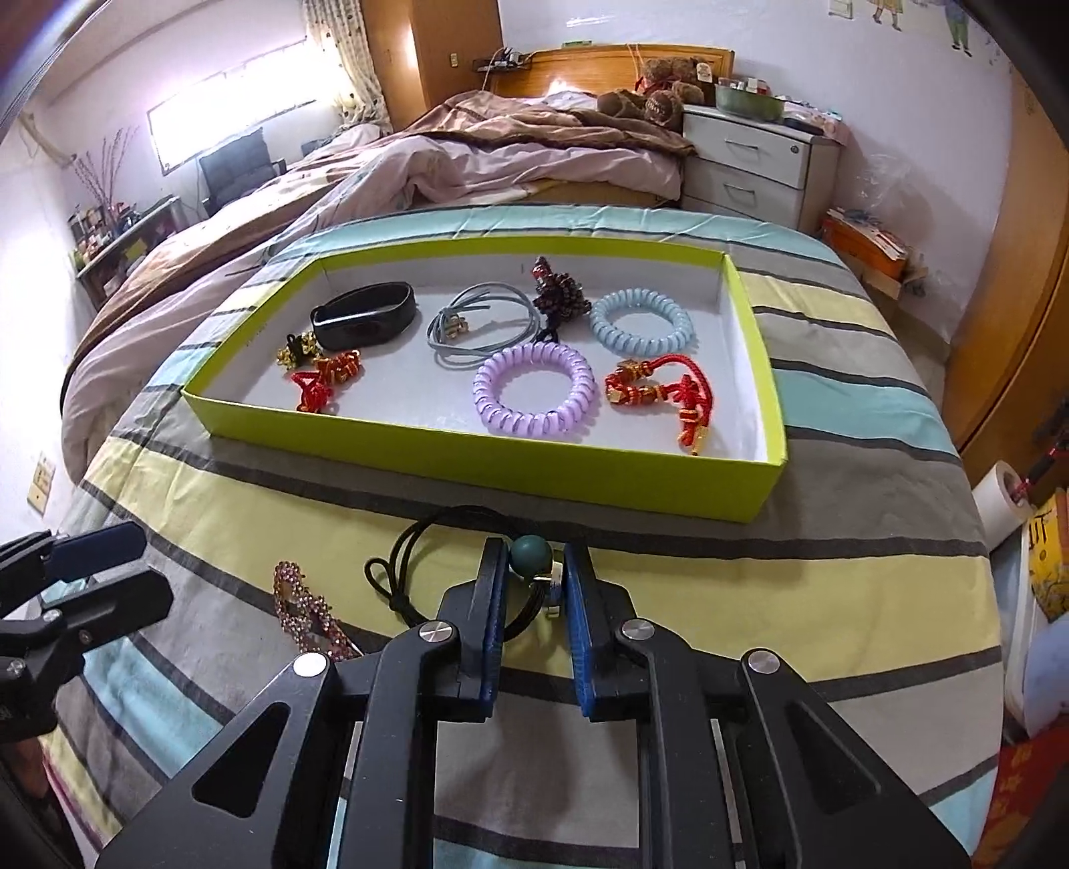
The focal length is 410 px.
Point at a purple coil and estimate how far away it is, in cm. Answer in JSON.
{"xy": [540, 354], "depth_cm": 18.3}
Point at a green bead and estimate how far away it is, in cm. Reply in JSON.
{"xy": [528, 556], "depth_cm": 11.6}
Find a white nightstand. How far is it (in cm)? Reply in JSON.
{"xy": [774, 173], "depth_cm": 76.3}
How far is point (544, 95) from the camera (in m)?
1.51
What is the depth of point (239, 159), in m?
1.51
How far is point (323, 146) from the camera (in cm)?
190.6
